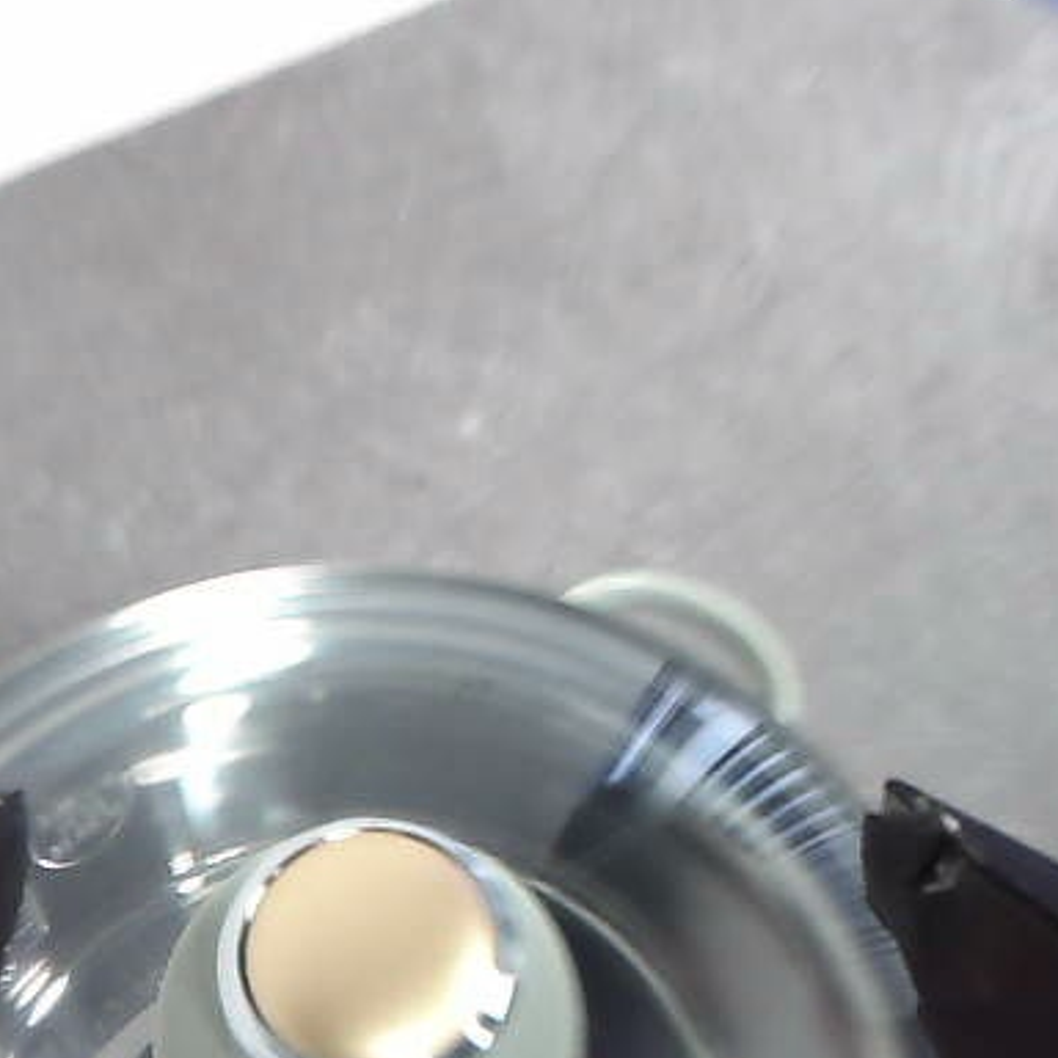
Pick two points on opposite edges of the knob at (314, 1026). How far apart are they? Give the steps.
Actual size ≈ 7.1 cm
Endpoints: (161, 1026), (582, 1026)
Size in the image = 582 − 161 = 421 px
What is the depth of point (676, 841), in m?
0.31
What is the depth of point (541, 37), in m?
0.76
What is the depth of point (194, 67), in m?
0.69
